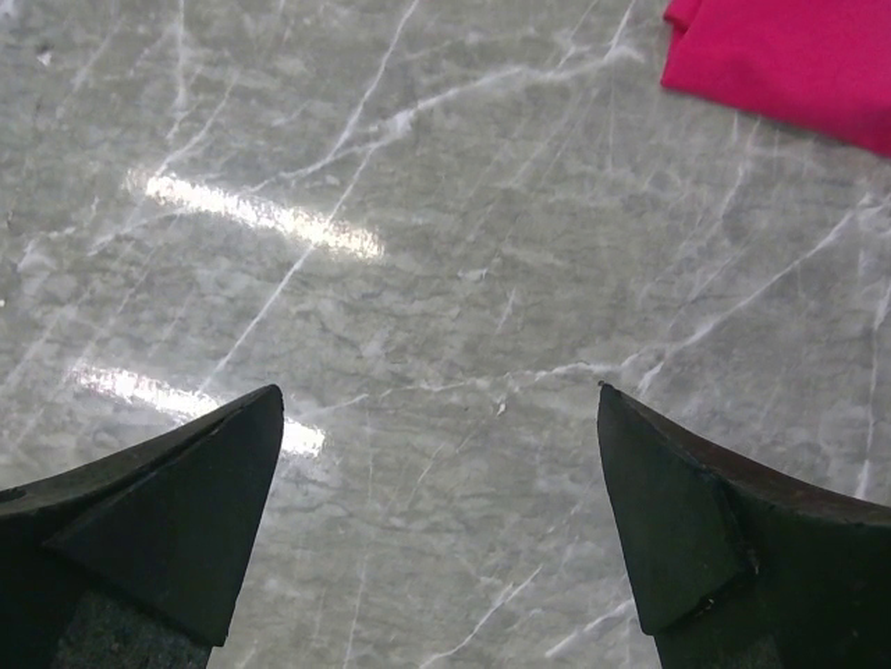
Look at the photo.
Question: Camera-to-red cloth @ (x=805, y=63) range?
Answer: 294 millimeters

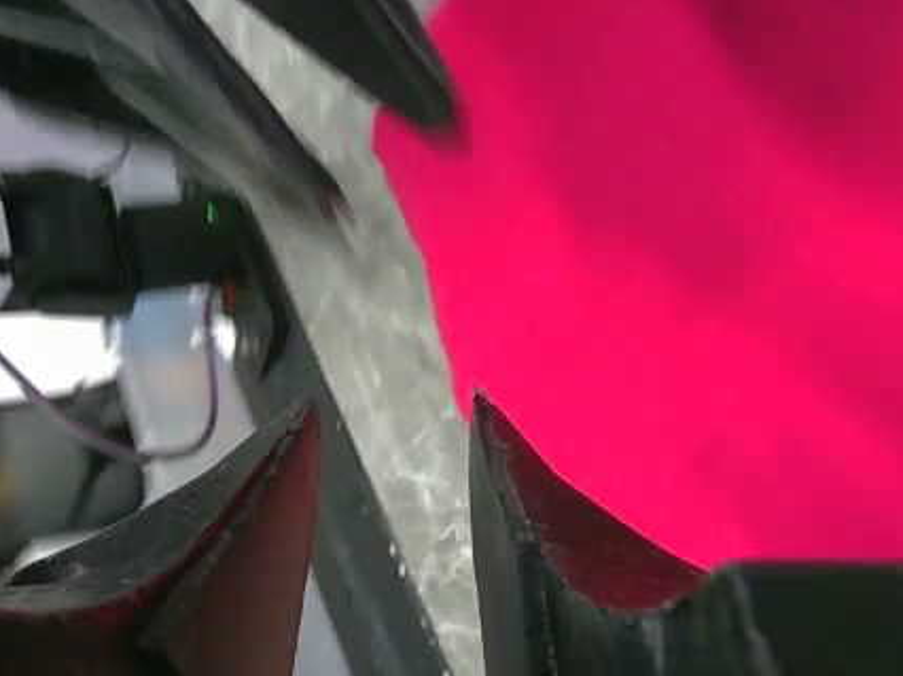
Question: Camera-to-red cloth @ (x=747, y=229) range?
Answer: 193 millimeters

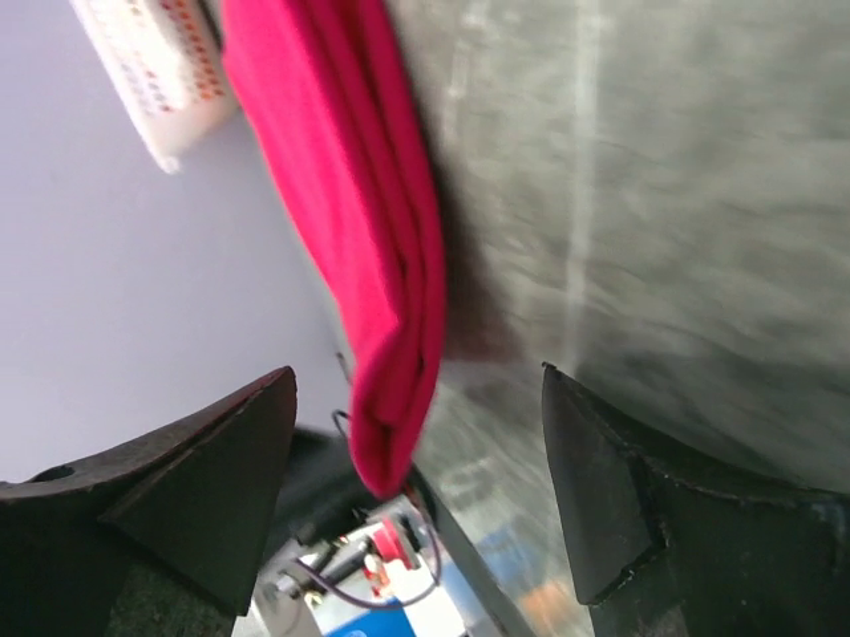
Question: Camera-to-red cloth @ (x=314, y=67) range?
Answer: 155 millimeters

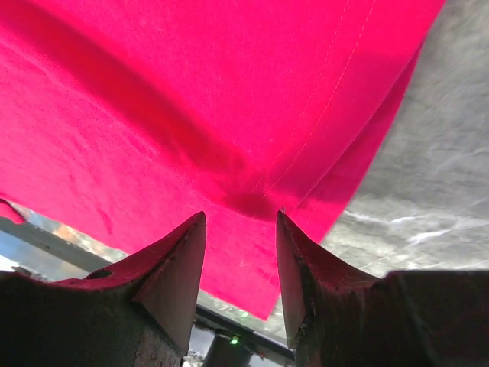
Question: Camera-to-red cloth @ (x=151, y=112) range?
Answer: 144 millimeters

